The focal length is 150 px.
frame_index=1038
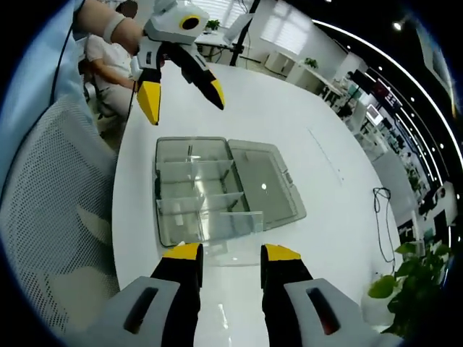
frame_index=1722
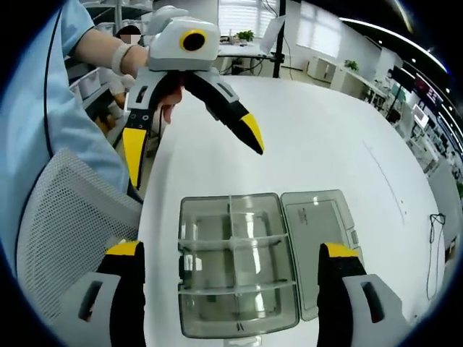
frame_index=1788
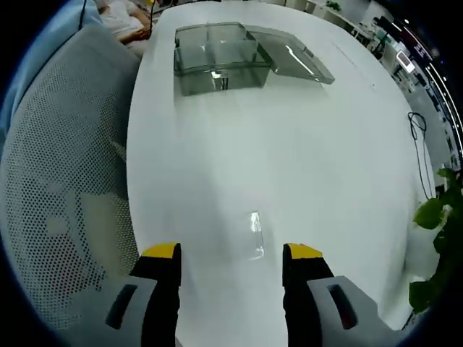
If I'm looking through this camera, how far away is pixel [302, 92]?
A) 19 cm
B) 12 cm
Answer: A) 19 cm
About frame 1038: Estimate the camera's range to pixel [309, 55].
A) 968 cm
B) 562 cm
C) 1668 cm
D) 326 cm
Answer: D) 326 cm
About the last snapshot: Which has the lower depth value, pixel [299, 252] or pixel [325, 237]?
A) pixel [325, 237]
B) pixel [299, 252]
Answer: B) pixel [299, 252]
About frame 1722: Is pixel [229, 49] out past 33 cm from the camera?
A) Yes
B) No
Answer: A) Yes
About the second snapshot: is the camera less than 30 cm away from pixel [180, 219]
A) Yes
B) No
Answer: A) Yes
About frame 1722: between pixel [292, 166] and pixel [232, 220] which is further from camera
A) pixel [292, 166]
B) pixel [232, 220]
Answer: A) pixel [292, 166]
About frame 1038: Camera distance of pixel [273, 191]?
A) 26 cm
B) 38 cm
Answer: A) 26 cm
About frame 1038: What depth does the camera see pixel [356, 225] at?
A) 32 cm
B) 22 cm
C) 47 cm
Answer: A) 32 cm
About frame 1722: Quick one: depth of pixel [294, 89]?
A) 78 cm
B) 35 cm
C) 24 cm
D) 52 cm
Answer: D) 52 cm
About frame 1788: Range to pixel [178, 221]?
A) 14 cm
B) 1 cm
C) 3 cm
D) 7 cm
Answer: A) 14 cm
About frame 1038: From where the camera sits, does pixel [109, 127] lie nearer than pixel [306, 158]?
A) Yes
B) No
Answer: B) No
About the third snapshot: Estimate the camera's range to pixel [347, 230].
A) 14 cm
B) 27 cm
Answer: A) 14 cm
